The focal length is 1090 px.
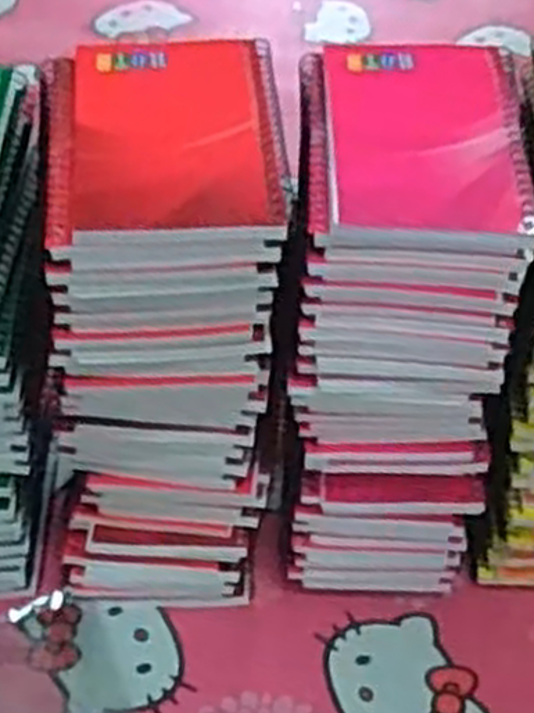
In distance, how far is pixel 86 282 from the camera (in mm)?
438

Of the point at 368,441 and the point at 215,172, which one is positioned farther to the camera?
the point at 368,441

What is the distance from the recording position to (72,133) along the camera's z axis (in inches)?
18.34

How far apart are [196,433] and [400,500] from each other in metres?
0.110

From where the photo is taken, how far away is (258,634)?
0.570 m

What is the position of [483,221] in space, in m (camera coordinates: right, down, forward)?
(0.087, -0.053, 0.439)

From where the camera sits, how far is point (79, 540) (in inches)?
22.28

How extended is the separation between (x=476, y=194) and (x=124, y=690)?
30.4 centimetres

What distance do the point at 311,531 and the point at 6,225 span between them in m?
0.209

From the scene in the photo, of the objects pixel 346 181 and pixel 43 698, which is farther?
pixel 43 698

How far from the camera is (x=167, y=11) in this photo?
1.027 meters

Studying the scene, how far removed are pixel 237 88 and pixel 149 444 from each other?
165mm

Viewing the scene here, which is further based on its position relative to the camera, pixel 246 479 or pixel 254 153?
pixel 246 479

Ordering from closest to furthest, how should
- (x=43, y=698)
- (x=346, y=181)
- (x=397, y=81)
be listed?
(x=346, y=181)
(x=397, y=81)
(x=43, y=698)

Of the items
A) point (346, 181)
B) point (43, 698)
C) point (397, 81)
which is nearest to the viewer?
point (346, 181)

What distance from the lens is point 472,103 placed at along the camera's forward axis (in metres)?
0.479

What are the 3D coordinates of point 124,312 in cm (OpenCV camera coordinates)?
(-5.7, -1.7, 45.2)

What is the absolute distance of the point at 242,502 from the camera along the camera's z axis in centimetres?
54.4

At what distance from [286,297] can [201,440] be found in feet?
0.307

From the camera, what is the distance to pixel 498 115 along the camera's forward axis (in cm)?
47.3

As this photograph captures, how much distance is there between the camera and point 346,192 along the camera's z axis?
0.438 metres

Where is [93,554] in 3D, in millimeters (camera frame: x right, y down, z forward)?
(-90, 103, 565)

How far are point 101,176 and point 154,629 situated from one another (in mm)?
250
